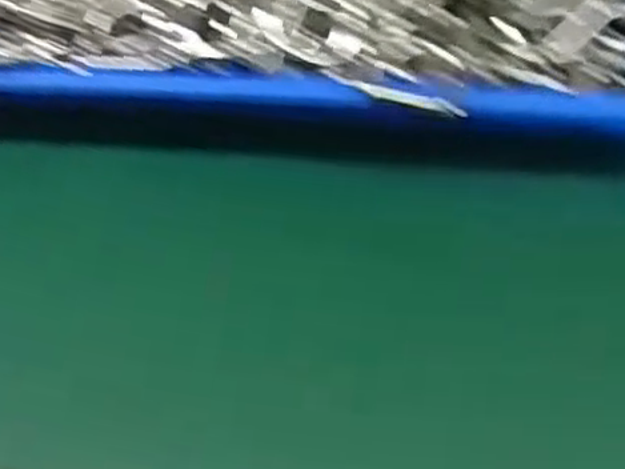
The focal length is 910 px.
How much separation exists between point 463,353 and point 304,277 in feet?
0.312

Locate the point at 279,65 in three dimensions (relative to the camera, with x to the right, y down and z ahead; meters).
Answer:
(-0.012, -0.061, 0.327)

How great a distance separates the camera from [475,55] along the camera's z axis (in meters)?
0.328

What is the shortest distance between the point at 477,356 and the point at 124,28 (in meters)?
0.238

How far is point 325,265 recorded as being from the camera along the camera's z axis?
1.336 feet

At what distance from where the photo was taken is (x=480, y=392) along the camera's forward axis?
471 mm

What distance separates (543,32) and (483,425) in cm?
22.2

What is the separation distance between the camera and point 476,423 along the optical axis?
478 mm

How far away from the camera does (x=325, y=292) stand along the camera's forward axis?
1.384 feet

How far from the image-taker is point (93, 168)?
1.147 feet

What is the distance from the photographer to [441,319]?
44.3 cm

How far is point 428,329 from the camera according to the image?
0.448 m

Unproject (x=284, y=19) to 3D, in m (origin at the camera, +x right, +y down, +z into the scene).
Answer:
(-0.011, -0.080, 0.337)

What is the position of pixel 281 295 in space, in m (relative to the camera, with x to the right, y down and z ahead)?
(-0.015, 0.028, 0.430)

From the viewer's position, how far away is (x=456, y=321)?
0.445 meters

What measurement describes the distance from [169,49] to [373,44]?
0.243 ft

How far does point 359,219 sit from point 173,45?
0.108 metres
